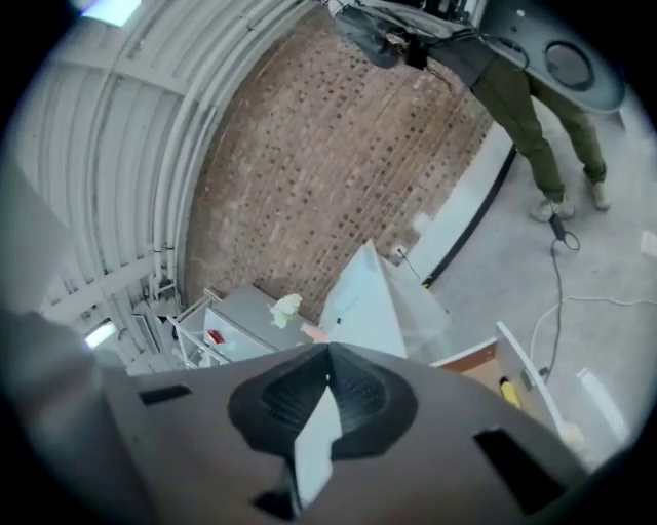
Input: What's the distance to pixel (240,314) from the camera position in cm?
Output: 117.2 cm
Input: Please determine how far apart pixel (306,295) and pixel (240,314) are. Use cm.
Output: 64.7 cm
Input: If I'm looking through this camera, how far away is pixel (210,249) in cm?
Output: 153.5 cm
